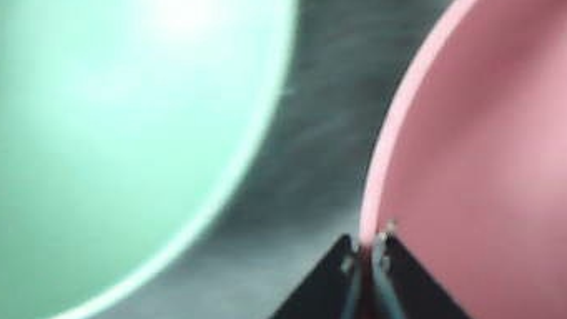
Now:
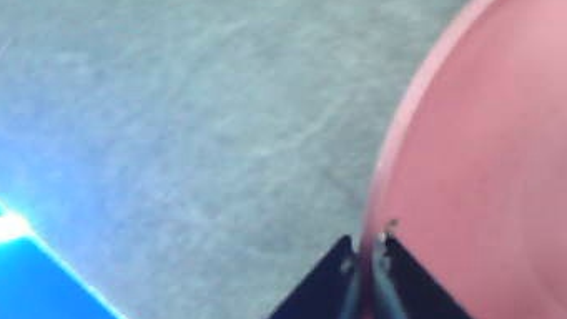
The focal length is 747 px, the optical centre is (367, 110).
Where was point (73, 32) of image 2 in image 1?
out of view
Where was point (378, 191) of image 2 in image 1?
moved
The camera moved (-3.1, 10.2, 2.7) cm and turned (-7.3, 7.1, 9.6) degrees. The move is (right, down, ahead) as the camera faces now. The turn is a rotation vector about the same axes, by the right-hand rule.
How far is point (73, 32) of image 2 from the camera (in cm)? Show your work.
Match in image 1: out of view, so can't triangulate
Depth by eye ≈ 19.5 cm
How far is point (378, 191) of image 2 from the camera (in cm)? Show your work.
Match in image 1: it moved, so can't triangulate
Depth by eye ≈ 12.3 cm
